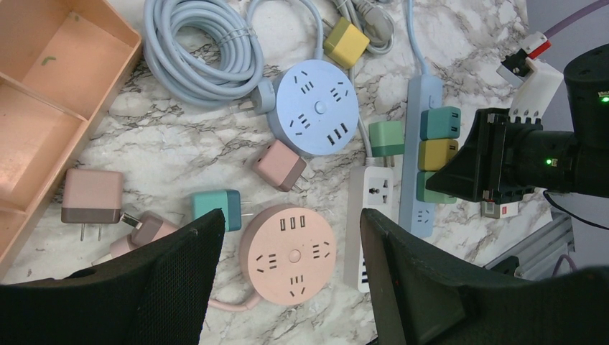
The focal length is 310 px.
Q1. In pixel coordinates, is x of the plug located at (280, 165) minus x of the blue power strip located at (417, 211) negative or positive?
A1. negative

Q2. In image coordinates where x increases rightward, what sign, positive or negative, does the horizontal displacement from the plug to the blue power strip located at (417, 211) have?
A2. positive

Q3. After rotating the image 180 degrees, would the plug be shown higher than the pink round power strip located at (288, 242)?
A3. no

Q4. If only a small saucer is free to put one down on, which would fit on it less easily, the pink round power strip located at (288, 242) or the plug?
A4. the pink round power strip

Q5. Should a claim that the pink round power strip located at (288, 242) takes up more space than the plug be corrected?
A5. no

